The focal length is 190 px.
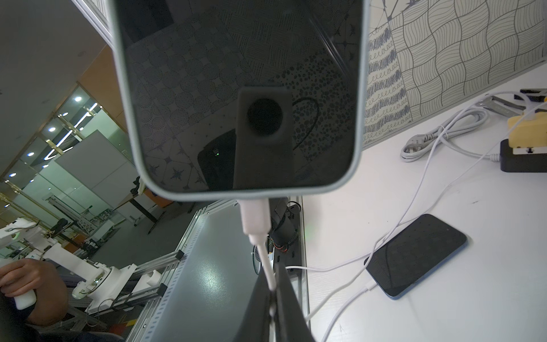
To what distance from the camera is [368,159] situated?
55.0 centimetres

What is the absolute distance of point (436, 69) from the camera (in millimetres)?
549

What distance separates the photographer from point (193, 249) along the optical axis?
0.735m

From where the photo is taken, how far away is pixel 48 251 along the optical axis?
26.71 inches

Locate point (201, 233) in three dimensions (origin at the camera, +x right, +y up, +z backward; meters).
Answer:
(-0.286, -0.255, -0.791)

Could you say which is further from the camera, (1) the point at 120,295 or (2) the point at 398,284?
(1) the point at 120,295

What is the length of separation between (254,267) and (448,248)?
1.278ft

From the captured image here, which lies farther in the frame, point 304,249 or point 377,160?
point 377,160

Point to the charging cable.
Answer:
[264,260]

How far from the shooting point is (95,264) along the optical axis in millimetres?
766

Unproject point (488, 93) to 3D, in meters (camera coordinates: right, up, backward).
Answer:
(0.536, 0.170, -0.471)

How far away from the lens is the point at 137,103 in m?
0.055

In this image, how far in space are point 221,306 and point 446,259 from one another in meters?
0.460

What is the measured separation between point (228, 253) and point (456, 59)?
0.840 meters

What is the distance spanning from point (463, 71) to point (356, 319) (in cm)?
68.2

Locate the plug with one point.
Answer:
(255, 217)

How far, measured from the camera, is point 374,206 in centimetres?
42.7

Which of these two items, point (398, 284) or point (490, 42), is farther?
point (490, 42)

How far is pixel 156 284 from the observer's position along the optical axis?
692 mm
